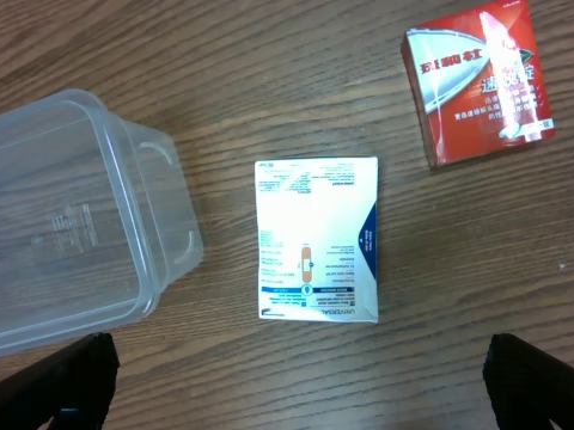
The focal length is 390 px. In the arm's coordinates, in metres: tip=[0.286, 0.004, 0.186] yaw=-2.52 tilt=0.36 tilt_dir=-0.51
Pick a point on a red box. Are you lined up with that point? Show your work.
Red box: pixel (470, 51)
Spot straight below the gripper: (336, 242)
Gap right in the picture ≈ 0.079 m
Gap up in the picture ≈ 0.119 m
Picture right, in the arm's axes = (cos(yaw), sin(yaw)) = (cos(-2.52), sin(-2.52)) = (-0.813, -0.582)
Picture up, in the arm's axes = (-sin(yaw), cos(yaw)) = (0.582, -0.813)
Move = gap right × picture right + gap up × picture up = 0.079 × (-0.813, -0.582) + 0.119 × (0.582, -0.813) = (0.005, -0.143) m
Target = tip + move = (0.286, 0.004) + (0.005, -0.143) = (0.291, -0.139) m
Length of the move = √(0.005² + (-0.143)²) = 0.143 m
Lined up (within 0.02 m)? 0.143 ≥ 0.02, so no
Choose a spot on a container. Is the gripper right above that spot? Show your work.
Container: pixel (57, 234)
Spot straight below the gripper: (336, 242)
Gap right in the picture ≈ -0.241 m
Gap up in the picture ≈ -0.008 m, ignoring height (the point only appears above the landing spot because of the viewpoint)
Picture right, in the arm's axes = (cos(yaw), sin(yaw)) = (cos(-2.52), sin(-2.52)) = (-0.813, -0.582)
Picture up, in the arm's axes = (-sin(yaw), cos(yaw)) = (0.582, -0.813)
Move = gap right × picture right + gap up × picture up = -0.241 × (-0.813, -0.582) + (-0.008) × (0.582, -0.813) = (0.191, 0.147) m
Target = tip + move = (0.286, 0.004) + (0.191, 0.147) = (0.477, 0.151) m
Length of the move = √(0.191² + 0.147²) = 0.241 m
Lined up (within 0.02 m)? 0.241 ≥ 0.02, so no
